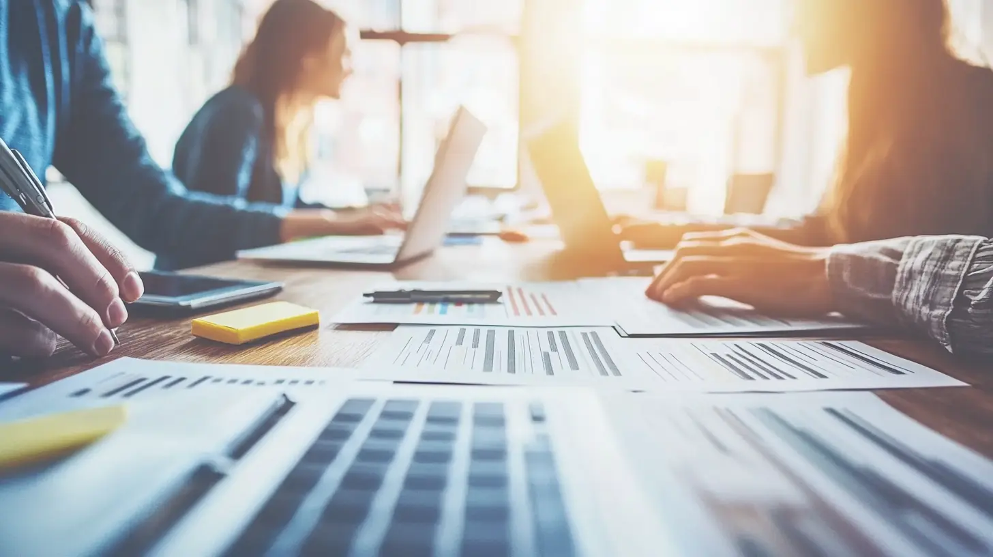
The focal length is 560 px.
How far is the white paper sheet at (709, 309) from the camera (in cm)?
55.9
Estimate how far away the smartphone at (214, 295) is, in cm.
60.5
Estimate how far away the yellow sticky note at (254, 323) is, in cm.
48.3
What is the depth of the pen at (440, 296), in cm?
64.2
